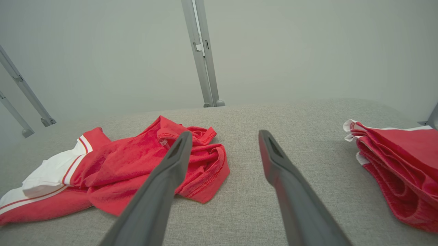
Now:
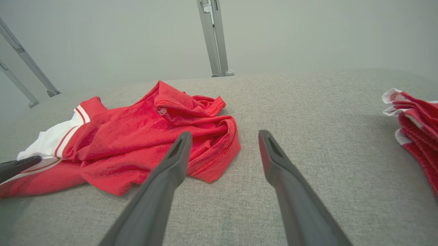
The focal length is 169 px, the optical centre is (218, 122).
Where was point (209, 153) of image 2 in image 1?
[203, 177]
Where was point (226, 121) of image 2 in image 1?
[217, 148]
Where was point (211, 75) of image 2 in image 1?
[203, 104]
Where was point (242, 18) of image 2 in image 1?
[230, 55]
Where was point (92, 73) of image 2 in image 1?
[89, 102]
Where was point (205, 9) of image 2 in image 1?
[197, 48]
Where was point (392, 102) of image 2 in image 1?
[350, 130]
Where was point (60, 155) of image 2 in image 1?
[67, 182]
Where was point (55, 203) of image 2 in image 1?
[60, 228]
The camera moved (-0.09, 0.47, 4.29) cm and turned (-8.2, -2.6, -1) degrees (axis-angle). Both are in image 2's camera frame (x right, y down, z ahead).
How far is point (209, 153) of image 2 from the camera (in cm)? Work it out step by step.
Match in image 1: (203, 177)
Lens distortion: small
Corrected for the turn = (203, 177) rotated by (8.2, 2.6, 1) degrees = (210, 151)
Disparity in y = 151 - 153 = -2 px, too small to triangulate
Depth by eye ~ 18.3 cm
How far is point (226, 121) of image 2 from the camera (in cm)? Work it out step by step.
Match in image 1: (217, 148)
Lens distortion: small
Corrected for the turn = (217, 148) rotated by (8.2, 2.6, 1) degrees = (224, 124)
Disparity in y = 124 - 121 = 3 px, too small to triangulate
Depth by eye ~ 20.7 cm
